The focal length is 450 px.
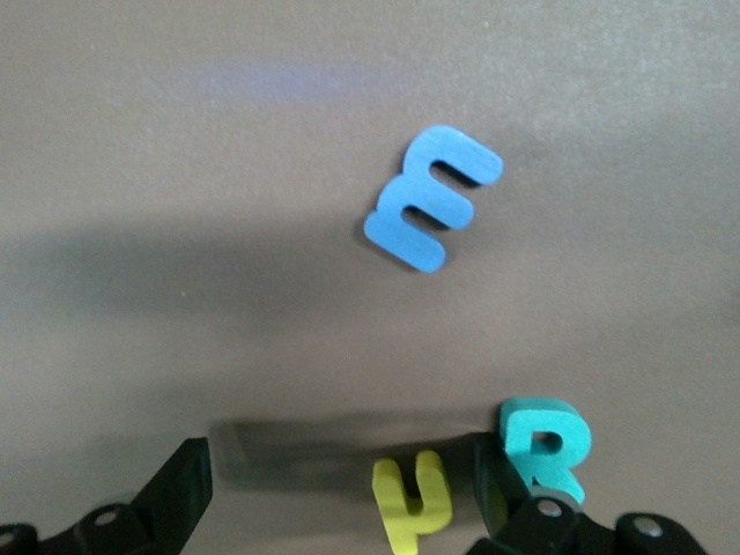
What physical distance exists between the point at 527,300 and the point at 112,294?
12.8 cm

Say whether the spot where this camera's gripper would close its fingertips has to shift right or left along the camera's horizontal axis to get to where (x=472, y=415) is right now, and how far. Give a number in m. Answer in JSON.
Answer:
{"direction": "right", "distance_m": 0.042}

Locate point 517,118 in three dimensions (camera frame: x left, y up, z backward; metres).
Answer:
(-0.039, 0.043, -0.120)

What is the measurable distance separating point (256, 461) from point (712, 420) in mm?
146

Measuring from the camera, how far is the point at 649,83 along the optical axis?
116mm

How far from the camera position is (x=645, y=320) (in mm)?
131

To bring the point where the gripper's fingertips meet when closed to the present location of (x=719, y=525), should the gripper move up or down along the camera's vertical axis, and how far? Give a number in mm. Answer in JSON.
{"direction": "down", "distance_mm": 20}

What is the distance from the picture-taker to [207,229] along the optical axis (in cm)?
13.3

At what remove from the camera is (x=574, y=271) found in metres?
0.129

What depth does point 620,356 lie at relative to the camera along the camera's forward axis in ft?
0.439

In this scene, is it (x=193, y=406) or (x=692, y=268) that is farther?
(x=193, y=406)

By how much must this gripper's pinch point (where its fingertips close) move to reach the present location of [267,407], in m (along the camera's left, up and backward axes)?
(0.023, 0.018, 0.018)

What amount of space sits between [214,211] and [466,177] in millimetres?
73

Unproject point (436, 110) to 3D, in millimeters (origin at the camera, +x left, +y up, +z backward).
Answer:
(-17, 46, -121)

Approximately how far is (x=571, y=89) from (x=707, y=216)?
0.052 meters

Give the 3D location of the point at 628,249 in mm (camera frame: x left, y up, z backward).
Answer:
(-73, 9, -126)

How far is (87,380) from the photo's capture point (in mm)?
148

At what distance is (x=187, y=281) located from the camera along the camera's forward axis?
5.40 inches

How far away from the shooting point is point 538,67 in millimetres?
117

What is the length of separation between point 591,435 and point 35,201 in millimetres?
187

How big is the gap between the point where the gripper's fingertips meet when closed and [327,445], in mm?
17

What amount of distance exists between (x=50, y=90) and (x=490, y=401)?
6.27 inches

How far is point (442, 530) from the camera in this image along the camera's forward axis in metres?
0.153

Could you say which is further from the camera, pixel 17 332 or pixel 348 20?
pixel 17 332
